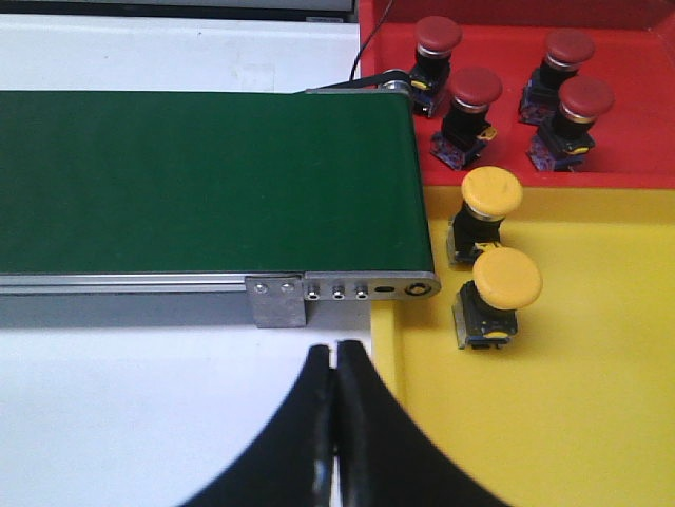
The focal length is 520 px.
In this photo, of the point at [470, 117] and the point at [474, 398], the more distant one is the point at [470, 117].
In camera coordinates, the point at [146, 88] has a depth of 47.8 centimeters.
The point at [584, 69] lies at roughly 50.5 centimeters from the camera.
Between the point at [614, 147] and the point at [538, 391], the one more in the foreground is the point at [538, 391].
Measured from the camera, the point at [41, 356] is 34.0 centimeters away.
